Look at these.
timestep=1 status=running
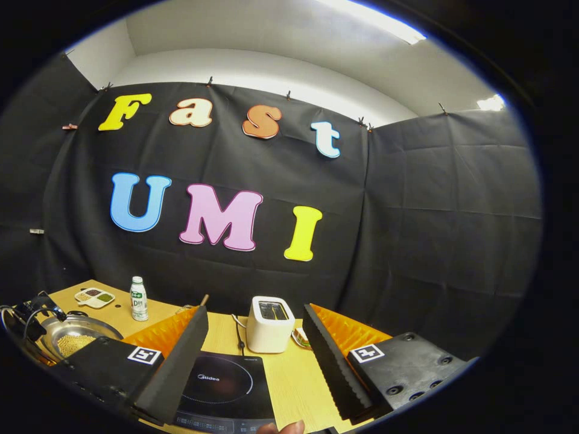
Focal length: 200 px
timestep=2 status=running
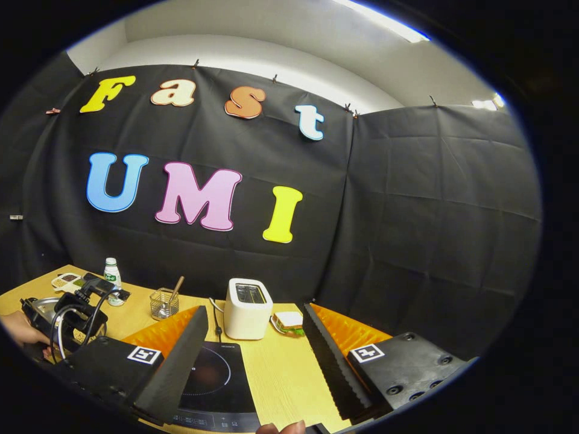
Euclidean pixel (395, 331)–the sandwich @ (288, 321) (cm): 58
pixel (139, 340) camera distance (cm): 6
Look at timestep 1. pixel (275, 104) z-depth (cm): 104
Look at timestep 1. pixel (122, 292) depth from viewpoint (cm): 56
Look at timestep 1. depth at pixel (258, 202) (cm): 93
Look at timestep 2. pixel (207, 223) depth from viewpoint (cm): 82
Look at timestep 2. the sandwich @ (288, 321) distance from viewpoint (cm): 56
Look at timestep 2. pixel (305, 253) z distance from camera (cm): 105
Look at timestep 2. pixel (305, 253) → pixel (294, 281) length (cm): 19
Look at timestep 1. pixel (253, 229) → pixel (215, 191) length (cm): 27
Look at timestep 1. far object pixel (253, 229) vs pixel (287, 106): pixel (287, 106)
